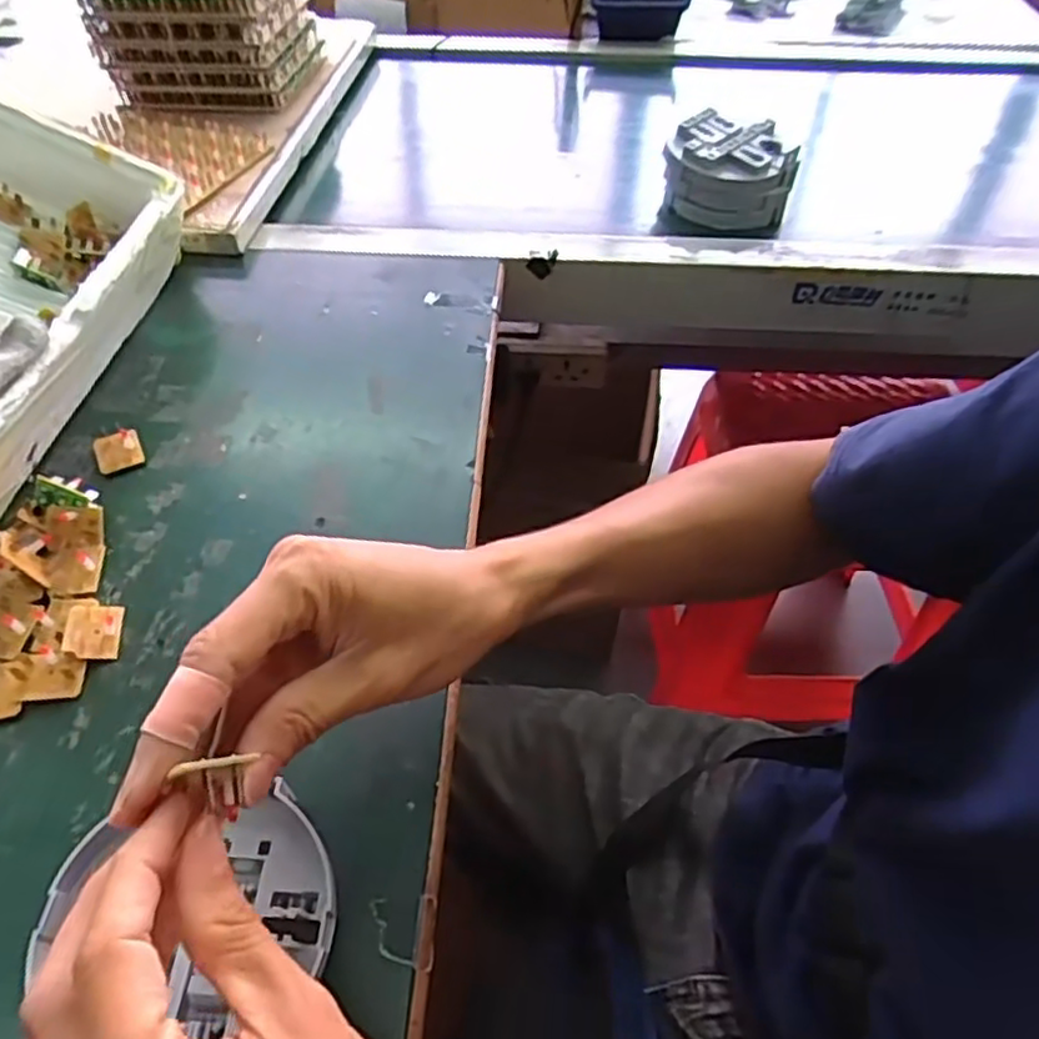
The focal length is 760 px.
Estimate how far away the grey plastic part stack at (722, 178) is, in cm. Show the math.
Edges: (664, 170), (797, 170)
True size ≈ 11.3 cm
Apparent size = 797 - 664 = 133 px
Depth = focal length · true size / apparent size = 760 · 11.3 / 133 = 64.6 cm
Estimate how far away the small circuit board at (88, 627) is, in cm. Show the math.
Edges: (62, 631), (122, 631)
True size ≈ 3.0 cm
Apparent size = 122 - 62 = 60 px
Depth = focal length · true size / apparent size = 760 · 3.0 / 60 = 38.0 cm
